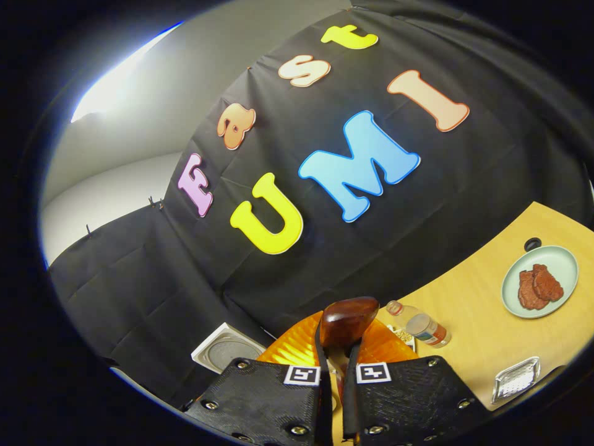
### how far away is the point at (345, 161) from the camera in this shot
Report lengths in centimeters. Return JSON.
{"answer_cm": 62}

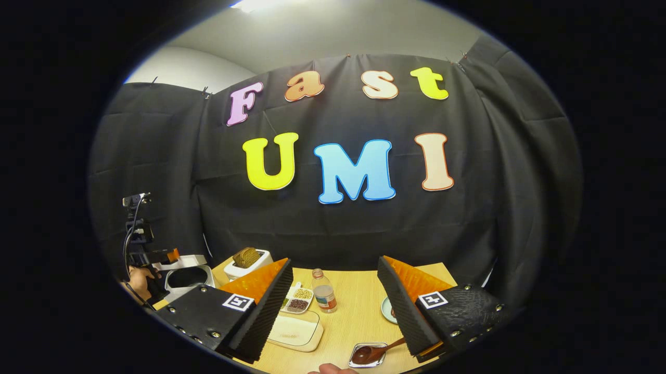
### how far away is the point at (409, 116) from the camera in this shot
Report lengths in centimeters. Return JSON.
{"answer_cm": 67}

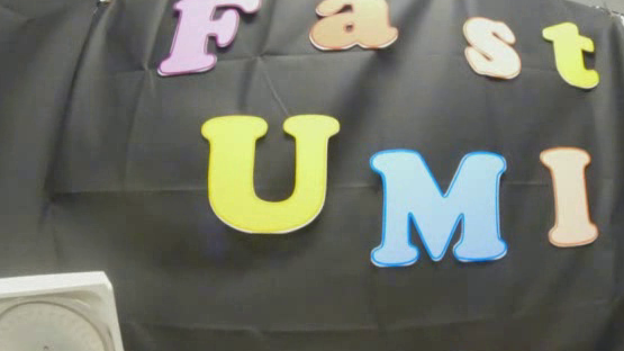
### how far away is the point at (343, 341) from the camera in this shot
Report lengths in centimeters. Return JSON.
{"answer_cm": 84}

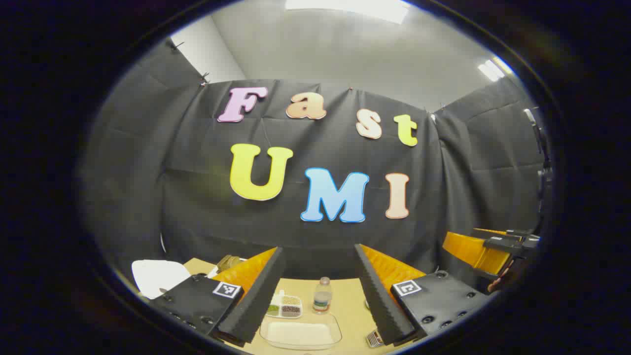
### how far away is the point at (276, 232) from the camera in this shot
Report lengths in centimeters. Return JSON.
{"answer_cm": 80}

